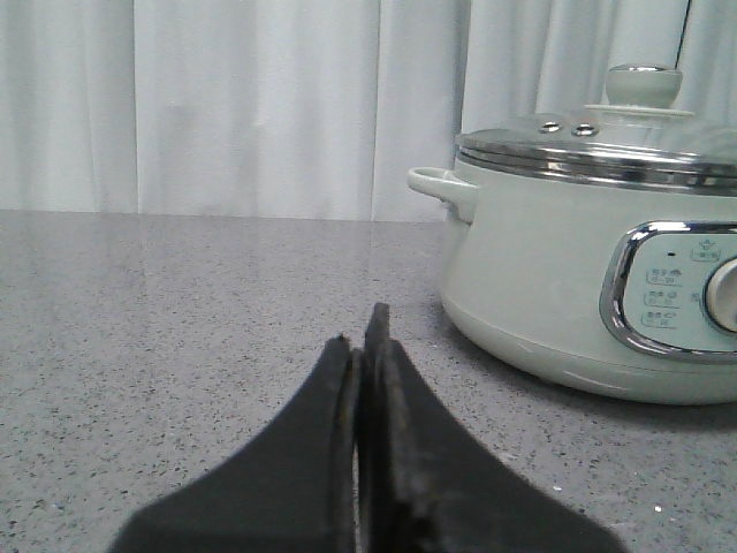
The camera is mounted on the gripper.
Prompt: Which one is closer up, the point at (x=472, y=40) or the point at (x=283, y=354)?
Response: the point at (x=283, y=354)

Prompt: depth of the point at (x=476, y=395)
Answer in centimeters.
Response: 33.9 cm

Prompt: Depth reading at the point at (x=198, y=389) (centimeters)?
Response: 33.4 cm

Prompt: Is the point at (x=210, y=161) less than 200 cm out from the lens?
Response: yes

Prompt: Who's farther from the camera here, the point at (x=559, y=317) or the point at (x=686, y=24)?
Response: the point at (x=686, y=24)

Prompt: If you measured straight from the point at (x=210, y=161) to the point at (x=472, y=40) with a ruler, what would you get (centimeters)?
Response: 37.6 cm

